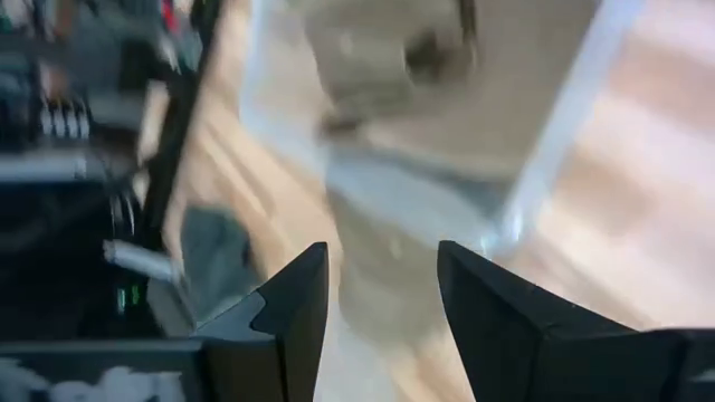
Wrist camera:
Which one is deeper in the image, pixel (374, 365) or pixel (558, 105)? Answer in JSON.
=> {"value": "pixel (374, 365)"}
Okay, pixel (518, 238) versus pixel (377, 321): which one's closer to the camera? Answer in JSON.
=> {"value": "pixel (518, 238)"}
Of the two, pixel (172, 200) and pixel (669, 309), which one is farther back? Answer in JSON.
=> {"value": "pixel (172, 200)"}
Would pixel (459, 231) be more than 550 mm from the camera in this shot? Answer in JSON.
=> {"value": false}
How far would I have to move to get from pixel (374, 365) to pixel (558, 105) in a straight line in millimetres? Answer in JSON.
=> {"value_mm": 339}
